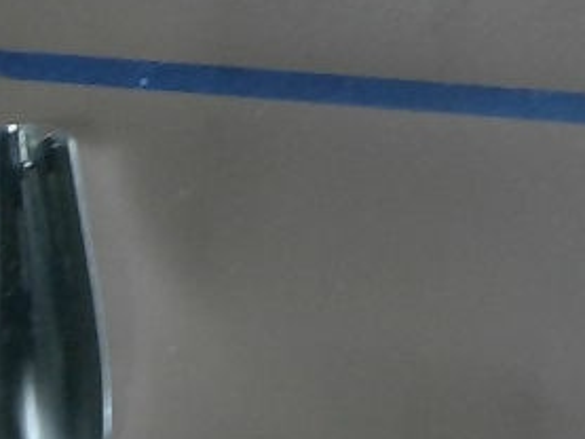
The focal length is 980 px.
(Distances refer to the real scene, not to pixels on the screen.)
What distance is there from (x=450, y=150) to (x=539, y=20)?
0.053 meters

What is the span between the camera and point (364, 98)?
0.316 metres

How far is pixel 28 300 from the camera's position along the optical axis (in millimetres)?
300

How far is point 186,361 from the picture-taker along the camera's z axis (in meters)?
0.309

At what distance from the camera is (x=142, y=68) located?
0.323 m

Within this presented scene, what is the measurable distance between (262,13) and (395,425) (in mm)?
139

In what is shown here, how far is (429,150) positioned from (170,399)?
0.113 m

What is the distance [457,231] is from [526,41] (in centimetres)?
6.7

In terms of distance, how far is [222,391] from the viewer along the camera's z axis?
1.007 feet

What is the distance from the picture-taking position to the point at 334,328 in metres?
0.307

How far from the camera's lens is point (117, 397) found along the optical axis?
0.309 meters

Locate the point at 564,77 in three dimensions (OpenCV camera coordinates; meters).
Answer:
(0.088, -0.046, 0.312)

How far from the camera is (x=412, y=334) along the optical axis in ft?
0.999

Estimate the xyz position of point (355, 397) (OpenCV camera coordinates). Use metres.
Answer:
(0.019, 0.054, 0.303)

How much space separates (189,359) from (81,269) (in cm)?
4.4

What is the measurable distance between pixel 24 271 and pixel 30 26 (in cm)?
8.6

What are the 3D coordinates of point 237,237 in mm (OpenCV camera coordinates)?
(-17, 6, 313)

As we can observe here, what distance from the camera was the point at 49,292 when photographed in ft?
0.987
